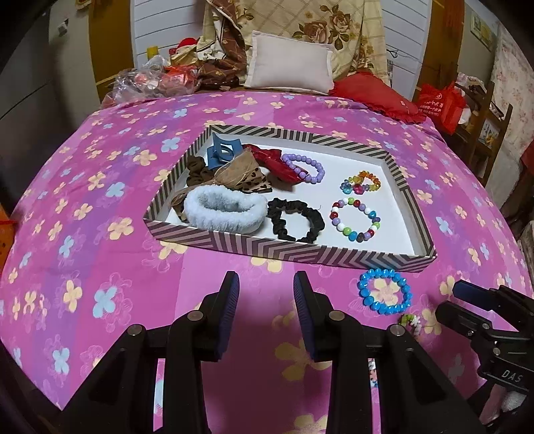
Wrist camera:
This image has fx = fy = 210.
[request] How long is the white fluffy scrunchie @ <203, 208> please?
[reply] 8.0 centimetres
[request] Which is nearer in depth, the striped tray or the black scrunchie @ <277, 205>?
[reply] the striped tray
